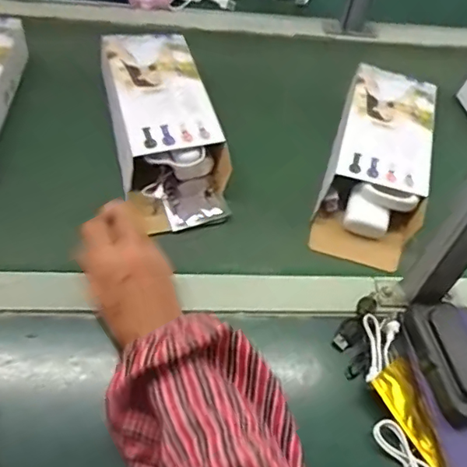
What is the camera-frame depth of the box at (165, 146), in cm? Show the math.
Edge pixels: (148, 34), (184, 230)
Physical size across the view ≈ 23.0 cm
Size in pixels = √((184 - 148)² + (230 - 34)²) = 199 px
Focal length ≈ 520 px
Depth = focal length · physical size / size in pixels = 520 · 23.0 / 199 = 60.1 cm
